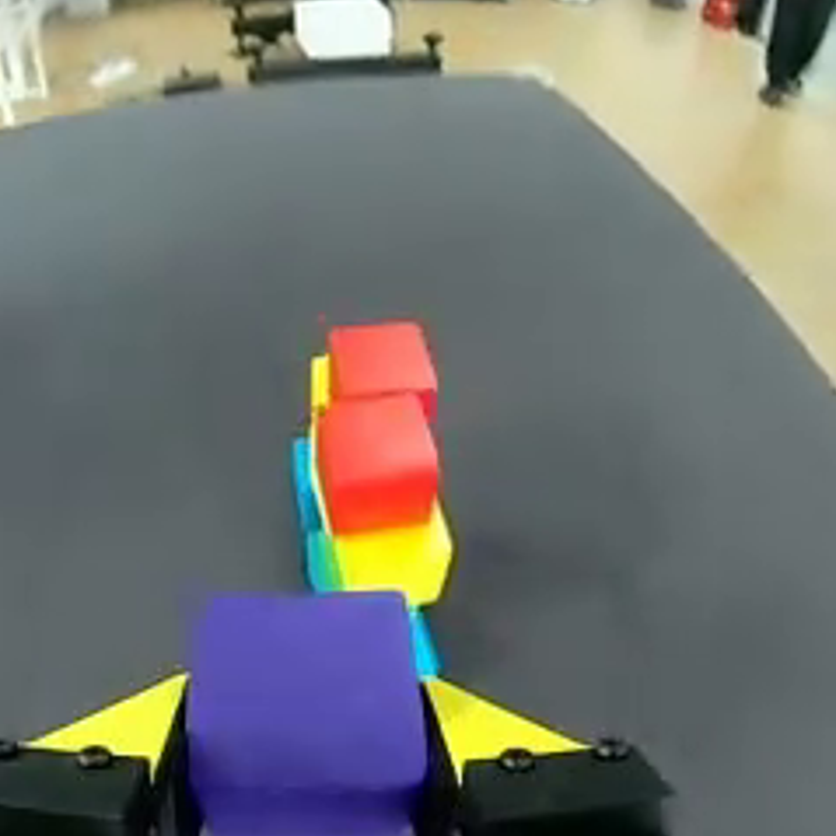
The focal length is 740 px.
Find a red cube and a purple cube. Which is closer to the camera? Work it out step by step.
Red cube: at (376, 445), depth ≈ 20.9 cm
Purple cube: at (306, 725), depth ≈ 8.4 cm
Depths: 8.4 < 20.9
Closer to the camera: purple cube
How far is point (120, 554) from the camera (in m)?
0.32
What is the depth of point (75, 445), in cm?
36.1
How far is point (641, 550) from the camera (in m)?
0.32
